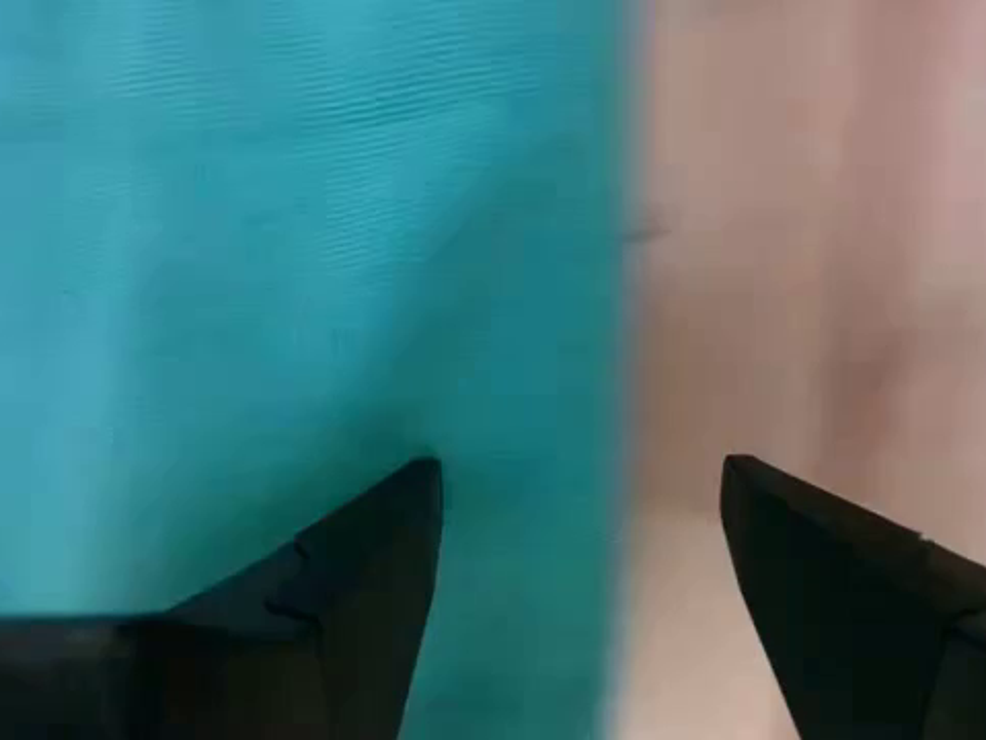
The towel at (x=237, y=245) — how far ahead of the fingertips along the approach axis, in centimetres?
2.4cm ahead.
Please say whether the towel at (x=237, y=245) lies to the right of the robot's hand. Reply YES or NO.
NO
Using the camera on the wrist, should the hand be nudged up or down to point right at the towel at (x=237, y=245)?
Shift up.
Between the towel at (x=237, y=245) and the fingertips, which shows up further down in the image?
The fingertips are further down in the image.
